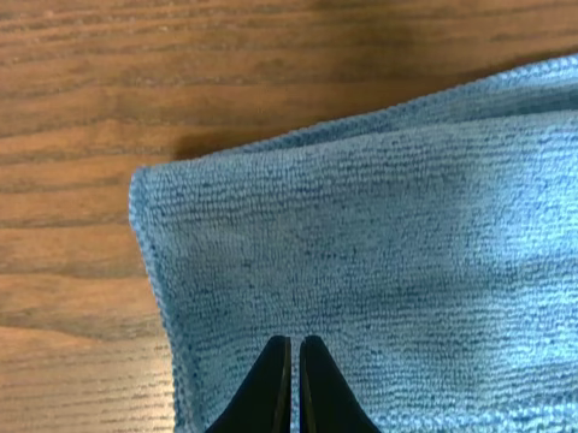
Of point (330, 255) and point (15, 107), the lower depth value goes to point (330, 255).
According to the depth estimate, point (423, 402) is 10 cm from the camera.
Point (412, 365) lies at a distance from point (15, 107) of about 14 cm.
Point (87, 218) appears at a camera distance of 12 cm.
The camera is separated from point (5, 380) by 12 cm.
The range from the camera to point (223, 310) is 11 cm.
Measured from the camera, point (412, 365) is 10 cm away.
